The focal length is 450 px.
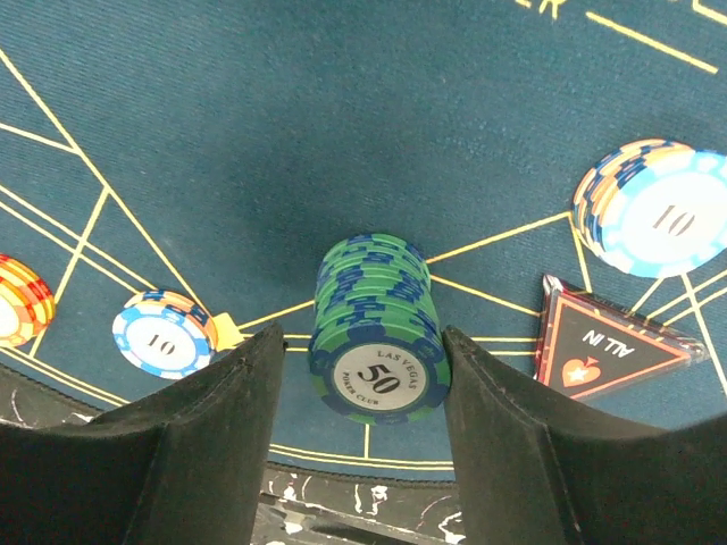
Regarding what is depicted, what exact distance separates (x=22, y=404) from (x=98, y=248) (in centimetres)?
13.2

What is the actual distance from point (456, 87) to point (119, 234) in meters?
0.13

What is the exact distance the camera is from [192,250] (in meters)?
0.17

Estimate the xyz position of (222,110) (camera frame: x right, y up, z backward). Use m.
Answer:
(-0.044, 0.052, -0.138)

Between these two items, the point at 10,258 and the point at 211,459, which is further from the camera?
the point at 10,258

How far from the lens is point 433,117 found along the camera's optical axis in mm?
135

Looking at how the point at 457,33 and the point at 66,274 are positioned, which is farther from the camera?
the point at 66,274

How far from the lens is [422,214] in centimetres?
15.2

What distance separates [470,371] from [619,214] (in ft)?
0.22

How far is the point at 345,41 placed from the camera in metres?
0.12

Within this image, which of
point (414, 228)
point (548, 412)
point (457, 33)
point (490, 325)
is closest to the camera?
point (548, 412)

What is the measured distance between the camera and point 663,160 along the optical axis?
12.0cm

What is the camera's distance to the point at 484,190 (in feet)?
0.48

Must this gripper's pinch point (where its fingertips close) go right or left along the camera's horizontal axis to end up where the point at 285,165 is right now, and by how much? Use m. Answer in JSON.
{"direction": "left", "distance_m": 0.024}

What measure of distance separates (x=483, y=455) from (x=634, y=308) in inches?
4.22

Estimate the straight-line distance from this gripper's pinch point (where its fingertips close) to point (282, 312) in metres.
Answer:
0.04

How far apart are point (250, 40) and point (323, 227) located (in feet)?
0.20

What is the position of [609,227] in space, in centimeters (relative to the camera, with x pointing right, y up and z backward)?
(7.2, 1.5, -13.1)

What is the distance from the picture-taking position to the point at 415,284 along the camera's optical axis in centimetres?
13.8

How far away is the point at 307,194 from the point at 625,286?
0.390ft

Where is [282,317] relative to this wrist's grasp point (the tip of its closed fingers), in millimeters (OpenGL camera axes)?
(-32, 3, -33)

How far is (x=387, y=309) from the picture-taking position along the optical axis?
4.79 inches

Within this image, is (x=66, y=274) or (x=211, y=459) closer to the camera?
(x=211, y=459)

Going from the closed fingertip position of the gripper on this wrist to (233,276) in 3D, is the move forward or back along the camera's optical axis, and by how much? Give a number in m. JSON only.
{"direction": "forward", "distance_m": 0.024}

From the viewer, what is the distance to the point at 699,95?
0.411 feet

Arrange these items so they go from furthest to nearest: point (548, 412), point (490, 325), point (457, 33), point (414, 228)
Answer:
point (490, 325) → point (414, 228) → point (457, 33) → point (548, 412)

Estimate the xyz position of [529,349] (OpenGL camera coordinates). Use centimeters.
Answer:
(6.7, -2.9, -18.0)
